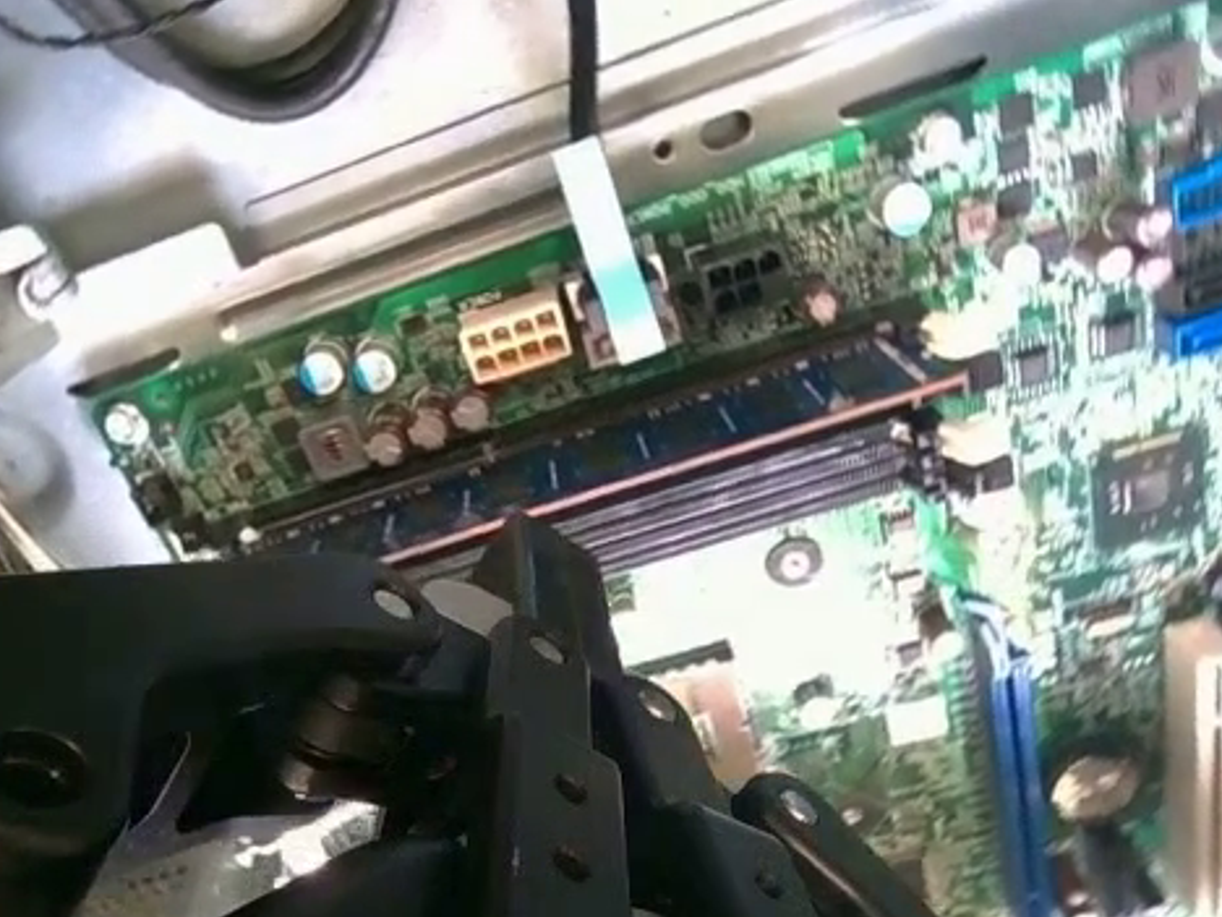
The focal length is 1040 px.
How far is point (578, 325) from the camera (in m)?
0.186
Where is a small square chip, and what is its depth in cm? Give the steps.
Position in the image: (1150, 476)
Endpoints: (1093, 500), (1205, 476)
Size in pixels = sqrt((1205 - 1093)^2 + (500 - 476)^2) = 115 px
Physical size: about 2.2 cm
Depth = focal length * physical size / size in pixels = 1040 * 2.2 / 115 = 19.9 cm
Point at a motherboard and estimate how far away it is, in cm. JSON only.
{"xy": [1006, 273], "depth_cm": 18.5}
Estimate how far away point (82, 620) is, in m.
0.085
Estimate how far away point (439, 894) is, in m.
0.083
